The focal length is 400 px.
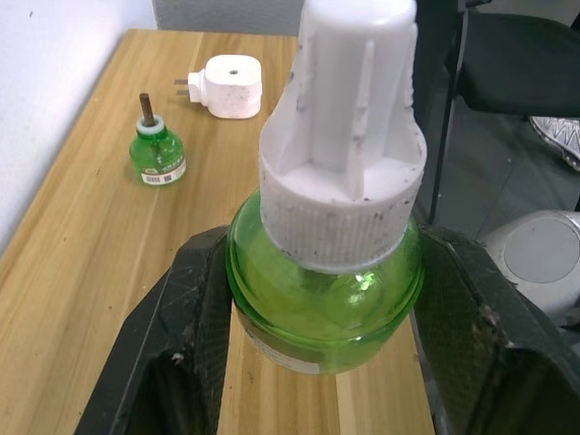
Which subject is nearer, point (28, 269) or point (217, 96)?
point (28, 269)

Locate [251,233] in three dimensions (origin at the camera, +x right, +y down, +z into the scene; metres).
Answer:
(-0.008, 0.003, 0.078)

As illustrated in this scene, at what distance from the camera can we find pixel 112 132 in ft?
1.257

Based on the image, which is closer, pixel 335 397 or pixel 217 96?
pixel 335 397

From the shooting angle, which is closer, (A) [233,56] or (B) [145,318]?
(B) [145,318]

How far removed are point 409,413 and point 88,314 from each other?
20.8 cm

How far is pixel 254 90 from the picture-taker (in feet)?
1.276

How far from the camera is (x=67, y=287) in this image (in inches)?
10.76

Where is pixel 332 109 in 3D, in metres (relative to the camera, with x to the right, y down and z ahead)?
(0.006, -0.015, 0.056)

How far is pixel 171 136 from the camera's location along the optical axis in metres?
0.332

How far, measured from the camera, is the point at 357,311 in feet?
0.241

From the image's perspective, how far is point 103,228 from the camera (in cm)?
31.1

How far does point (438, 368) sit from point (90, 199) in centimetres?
31.9

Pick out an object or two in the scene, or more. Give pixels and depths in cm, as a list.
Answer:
- white screw cap (352, 126): 5.7 cm
- mosquito repellent heater (223, 85): 37.9 cm

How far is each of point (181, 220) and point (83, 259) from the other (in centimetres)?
7.6

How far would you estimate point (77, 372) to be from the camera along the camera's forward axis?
0.776ft

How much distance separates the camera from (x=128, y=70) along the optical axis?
17.65 inches

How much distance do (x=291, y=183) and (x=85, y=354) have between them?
23.8 cm
